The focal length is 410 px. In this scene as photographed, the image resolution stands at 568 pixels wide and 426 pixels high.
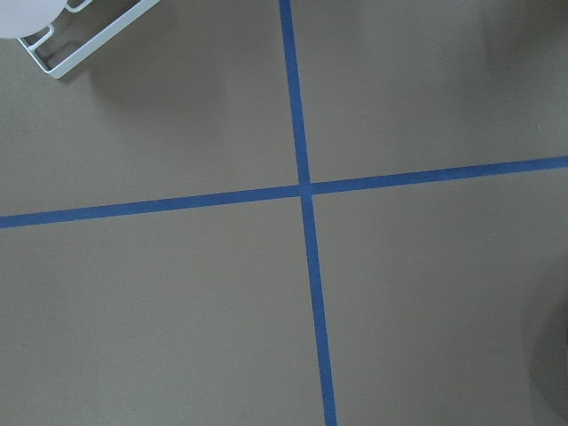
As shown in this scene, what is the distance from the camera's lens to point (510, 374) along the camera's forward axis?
1.153 feet

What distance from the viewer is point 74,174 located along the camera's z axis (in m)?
0.358

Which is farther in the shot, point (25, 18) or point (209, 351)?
point (209, 351)

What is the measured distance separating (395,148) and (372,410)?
226 mm

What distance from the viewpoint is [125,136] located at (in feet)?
1.176

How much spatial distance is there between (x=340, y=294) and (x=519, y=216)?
169mm

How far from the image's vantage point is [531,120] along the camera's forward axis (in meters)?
0.357

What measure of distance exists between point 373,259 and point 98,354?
25.1cm

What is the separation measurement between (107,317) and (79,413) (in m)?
0.086

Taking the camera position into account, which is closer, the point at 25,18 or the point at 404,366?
the point at 25,18

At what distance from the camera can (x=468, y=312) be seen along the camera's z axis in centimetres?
35.3

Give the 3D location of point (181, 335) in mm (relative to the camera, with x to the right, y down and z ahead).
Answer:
(-88, 104, 354)

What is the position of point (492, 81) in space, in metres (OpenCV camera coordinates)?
(0.181, -0.116, 0.358)

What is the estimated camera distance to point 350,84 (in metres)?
0.358

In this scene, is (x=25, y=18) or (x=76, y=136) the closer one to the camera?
(x=25, y=18)

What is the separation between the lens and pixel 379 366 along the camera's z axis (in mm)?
352

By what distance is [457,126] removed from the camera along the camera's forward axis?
1.171 feet

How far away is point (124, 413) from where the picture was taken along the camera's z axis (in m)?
0.353

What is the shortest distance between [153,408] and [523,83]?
16.77 inches

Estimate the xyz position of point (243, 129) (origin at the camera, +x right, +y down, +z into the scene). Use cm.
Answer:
(-3.5, -7.4, 35.8)

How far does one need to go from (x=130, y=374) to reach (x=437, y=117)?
345mm
